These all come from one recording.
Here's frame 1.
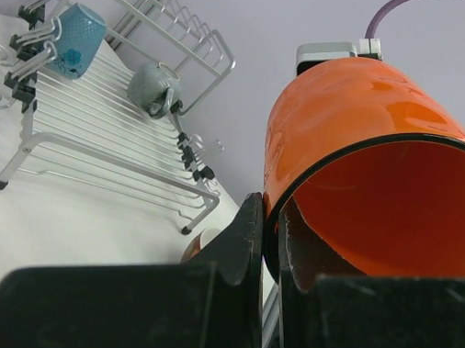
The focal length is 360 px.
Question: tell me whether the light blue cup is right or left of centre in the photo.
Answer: Left

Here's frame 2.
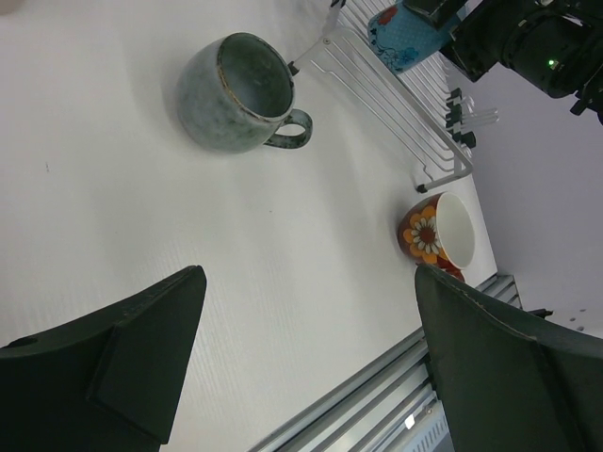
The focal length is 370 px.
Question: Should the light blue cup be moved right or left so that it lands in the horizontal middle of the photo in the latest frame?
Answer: Left

